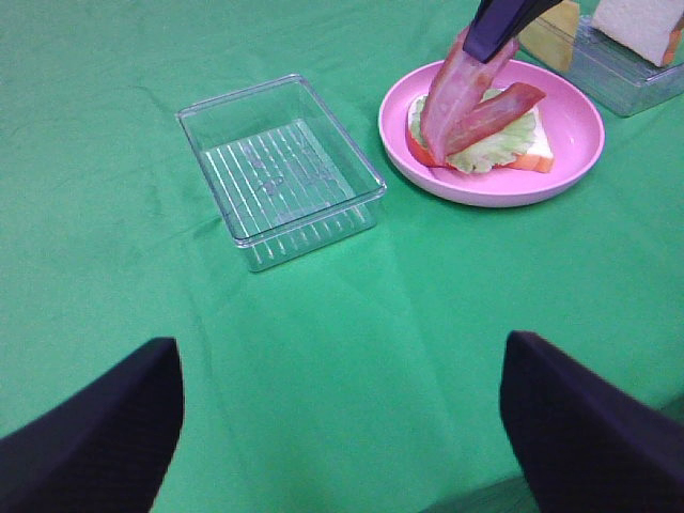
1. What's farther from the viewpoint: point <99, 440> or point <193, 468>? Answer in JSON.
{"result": "point <193, 468>"}
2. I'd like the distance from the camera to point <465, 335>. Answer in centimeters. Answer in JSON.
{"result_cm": 40}
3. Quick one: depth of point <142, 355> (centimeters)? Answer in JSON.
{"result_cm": 10}
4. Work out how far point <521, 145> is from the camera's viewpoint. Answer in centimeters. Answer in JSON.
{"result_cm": 49}
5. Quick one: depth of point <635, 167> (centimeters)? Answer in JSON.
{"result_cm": 50}
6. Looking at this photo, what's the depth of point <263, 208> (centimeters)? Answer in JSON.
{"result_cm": 49}
